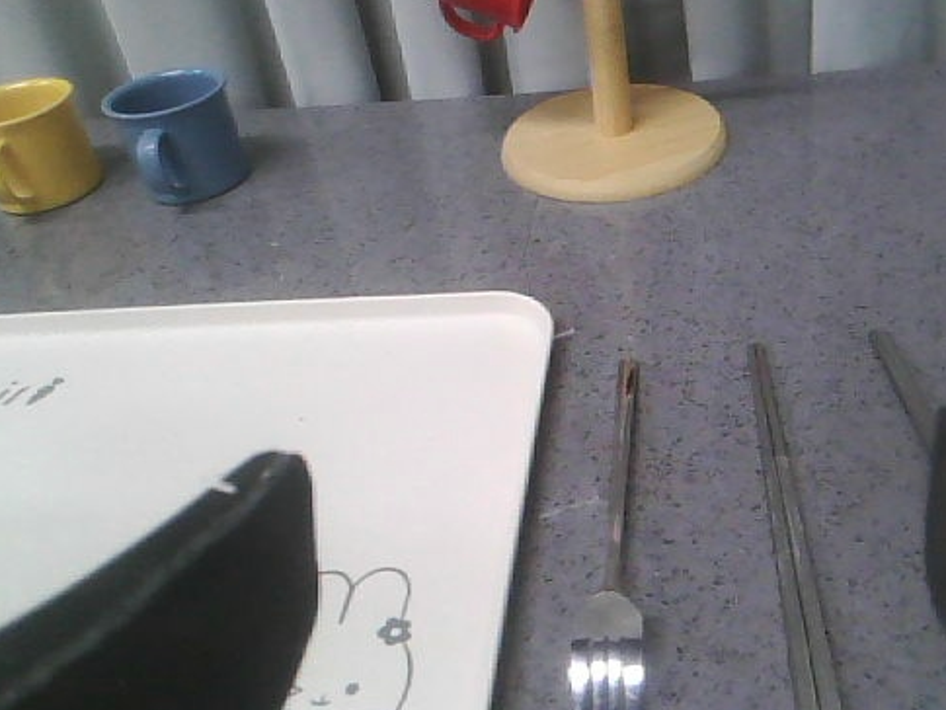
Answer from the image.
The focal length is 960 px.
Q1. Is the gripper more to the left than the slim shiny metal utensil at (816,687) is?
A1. Yes

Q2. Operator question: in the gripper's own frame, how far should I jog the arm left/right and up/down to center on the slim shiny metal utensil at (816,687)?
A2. Right 6.2 cm and down 16.8 cm

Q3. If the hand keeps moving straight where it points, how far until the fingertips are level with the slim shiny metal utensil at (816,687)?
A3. 14.3 cm

